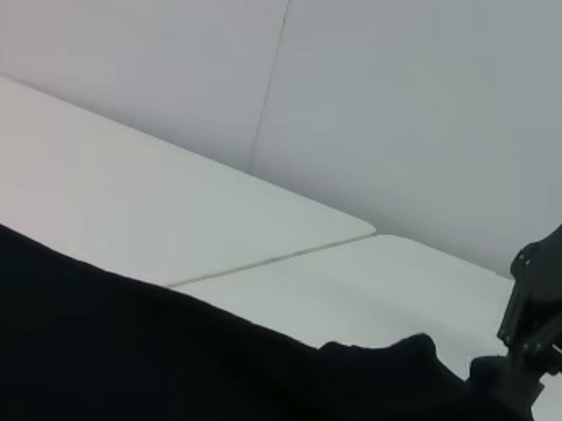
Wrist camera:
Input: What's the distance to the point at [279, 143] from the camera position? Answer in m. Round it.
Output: That's 1.06 m.
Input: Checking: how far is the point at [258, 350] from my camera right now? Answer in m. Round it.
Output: I'd estimate 0.58 m.
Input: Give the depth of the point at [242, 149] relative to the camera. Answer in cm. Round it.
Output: That's 108 cm.
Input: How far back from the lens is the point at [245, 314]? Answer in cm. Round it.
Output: Its depth is about 67 cm.
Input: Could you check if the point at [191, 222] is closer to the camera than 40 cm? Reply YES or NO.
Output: NO.
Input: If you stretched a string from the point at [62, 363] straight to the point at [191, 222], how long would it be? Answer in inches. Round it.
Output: Around 13 in, point to point.
